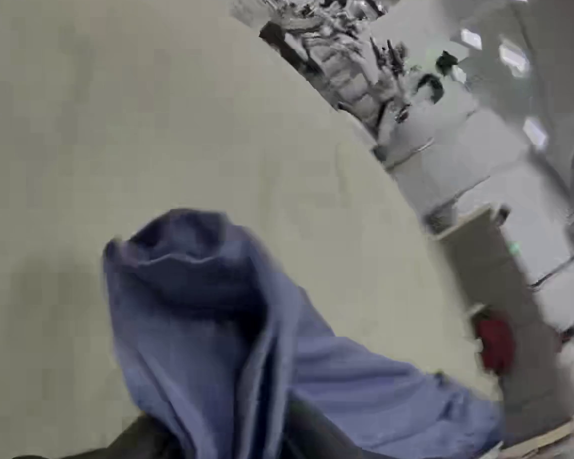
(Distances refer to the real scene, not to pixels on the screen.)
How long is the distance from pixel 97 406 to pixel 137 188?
13.7cm

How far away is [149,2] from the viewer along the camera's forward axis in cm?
37.0

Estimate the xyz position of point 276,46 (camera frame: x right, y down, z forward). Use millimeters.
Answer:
(-45, -2349, 3178)

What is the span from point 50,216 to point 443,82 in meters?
3.039

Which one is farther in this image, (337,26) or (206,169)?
(337,26)

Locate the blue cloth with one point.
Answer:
(197, 325)

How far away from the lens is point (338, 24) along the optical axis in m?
3.118

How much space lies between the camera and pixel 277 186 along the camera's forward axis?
32.3 cm

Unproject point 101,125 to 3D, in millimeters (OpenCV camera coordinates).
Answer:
(-133, -80, 170)

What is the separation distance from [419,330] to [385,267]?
0.135 meters

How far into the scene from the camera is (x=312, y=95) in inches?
33.65

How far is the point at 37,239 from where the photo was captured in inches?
4.16

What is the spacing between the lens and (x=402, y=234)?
735mm

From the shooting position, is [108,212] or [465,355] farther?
[465,355]

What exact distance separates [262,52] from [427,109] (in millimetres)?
3817

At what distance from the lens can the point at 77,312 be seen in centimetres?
10.8

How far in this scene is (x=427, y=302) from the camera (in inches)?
23.94

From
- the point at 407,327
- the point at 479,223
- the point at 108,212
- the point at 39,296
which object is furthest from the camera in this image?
the point at 479,223
